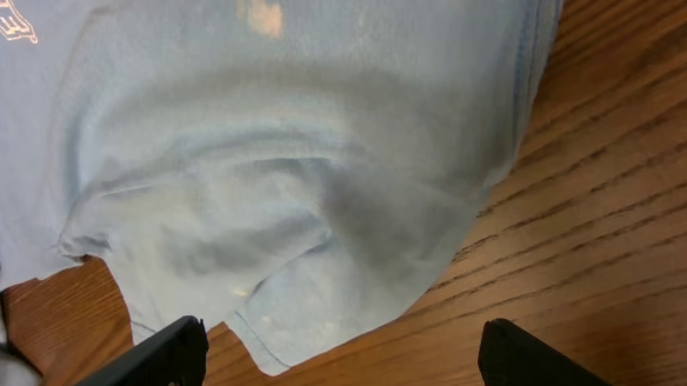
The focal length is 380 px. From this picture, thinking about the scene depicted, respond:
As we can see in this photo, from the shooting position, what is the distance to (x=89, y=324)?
265mm

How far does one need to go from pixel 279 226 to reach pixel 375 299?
0.055 m

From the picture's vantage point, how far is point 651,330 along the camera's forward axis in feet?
0.472

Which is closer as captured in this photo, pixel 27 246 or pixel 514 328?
pixel 514 328

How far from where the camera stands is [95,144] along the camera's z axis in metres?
0.185

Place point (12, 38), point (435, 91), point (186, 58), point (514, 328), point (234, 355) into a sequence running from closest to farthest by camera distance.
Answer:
point (514, 328) < point (435, 91) < point (186, 58) < point (12, 38) < point (234, 355)

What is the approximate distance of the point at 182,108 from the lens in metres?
0.161

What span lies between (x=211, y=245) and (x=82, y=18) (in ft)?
0.365

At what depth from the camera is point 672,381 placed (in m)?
0.151

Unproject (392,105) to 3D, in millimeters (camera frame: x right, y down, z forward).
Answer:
(17, -31, 134)

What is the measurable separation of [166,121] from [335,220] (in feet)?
0.282

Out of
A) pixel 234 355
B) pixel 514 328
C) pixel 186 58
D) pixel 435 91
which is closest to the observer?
pixel 514 328

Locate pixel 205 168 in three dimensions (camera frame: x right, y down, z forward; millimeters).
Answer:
(-62, -11, 171)

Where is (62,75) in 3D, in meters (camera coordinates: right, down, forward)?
(-0.128, -0.053, 0.173)

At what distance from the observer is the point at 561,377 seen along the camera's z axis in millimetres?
63

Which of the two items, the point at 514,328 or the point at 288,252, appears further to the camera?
the point at 288,252

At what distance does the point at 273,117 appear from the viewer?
15.0 centimetres

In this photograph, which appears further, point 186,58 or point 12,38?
point 12,38

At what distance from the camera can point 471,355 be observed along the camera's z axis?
176 millimetres

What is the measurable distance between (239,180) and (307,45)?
66 mm

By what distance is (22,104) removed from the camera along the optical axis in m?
0.189

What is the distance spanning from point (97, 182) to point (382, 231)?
15.0 centimetres

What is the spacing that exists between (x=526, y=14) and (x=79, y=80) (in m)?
0.183
